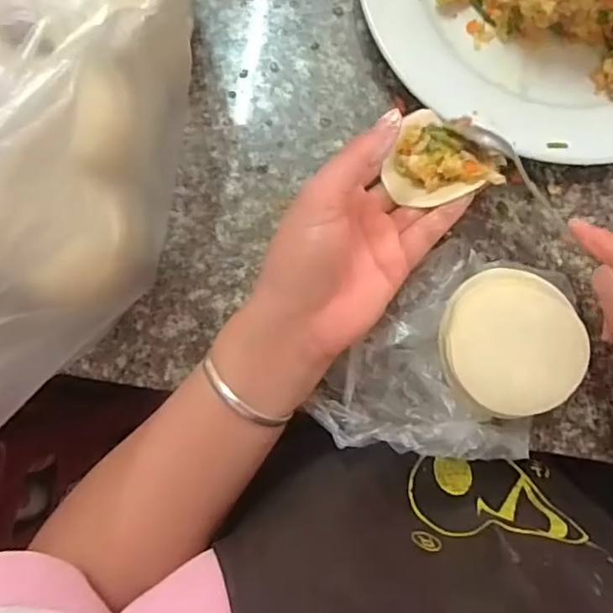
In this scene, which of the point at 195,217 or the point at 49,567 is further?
the point at 195,217

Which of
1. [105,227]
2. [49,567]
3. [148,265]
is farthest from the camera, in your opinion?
[148,265]

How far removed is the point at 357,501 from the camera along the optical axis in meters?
0.306

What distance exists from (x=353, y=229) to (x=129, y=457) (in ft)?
0.539

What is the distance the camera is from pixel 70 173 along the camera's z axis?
26.8cm

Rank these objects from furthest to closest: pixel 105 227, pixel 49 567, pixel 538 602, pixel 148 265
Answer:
pixel 148 265 → pixel 105 227 → pixel 49 567 → pixel 538 602

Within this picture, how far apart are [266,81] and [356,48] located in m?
0.058

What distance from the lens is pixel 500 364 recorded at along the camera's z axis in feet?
0.989

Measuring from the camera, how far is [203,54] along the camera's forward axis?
1.193ft

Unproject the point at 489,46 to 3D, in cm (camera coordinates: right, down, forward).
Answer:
(10.6, -15.1, 34.1)

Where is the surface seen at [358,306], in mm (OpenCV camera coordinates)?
(26, 0, 290)

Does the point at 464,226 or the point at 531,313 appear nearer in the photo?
the point at 531,313

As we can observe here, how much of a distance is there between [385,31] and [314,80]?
5.1 centimetres

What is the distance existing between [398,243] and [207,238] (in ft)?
0.394

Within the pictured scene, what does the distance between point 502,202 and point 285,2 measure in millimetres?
180

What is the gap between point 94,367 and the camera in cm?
36.2

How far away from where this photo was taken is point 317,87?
14.09 inches

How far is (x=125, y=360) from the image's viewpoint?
36.1 cm

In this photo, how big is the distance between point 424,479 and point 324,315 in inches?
4.96

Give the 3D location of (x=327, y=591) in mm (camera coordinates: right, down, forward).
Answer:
(8, 117, 239)

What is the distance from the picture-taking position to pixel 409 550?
27.3cm

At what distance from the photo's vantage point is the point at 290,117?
14.12 inches

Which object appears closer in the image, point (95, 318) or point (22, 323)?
point (22, 323)
